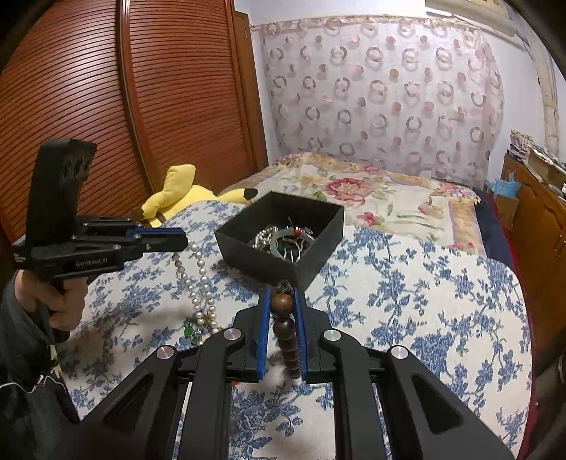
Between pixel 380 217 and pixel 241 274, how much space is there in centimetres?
74.1

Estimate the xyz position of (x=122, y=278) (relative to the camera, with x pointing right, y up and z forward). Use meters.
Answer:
(-0.282, -0.070, 0.305)

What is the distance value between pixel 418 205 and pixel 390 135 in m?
1.099

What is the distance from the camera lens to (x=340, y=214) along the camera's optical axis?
11.15 inches

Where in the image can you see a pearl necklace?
(202, 283)

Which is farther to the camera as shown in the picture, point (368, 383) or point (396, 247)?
point (396, 247)

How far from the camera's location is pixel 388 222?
809 mm

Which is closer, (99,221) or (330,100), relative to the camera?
(99,221)

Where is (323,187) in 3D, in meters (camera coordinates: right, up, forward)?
(0.219, 0.273, 1.117)

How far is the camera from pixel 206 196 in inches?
28.99

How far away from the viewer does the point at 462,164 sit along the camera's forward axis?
4.463ft

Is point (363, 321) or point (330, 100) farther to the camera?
point (330, 100)

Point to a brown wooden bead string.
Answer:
(283, 318)

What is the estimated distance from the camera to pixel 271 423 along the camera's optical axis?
0.443 ft

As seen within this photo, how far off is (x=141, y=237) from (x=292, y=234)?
0.193 meters

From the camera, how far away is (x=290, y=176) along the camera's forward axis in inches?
47.94

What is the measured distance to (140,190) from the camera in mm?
807

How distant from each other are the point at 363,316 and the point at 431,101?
6.497 ft

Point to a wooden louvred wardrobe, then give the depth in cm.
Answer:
[142, 88], 60.6 cm

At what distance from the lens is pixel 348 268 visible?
0.889ft

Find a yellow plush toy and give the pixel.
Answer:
(184, 195)

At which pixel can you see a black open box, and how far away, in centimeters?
[311,262], 24.2 centimeters
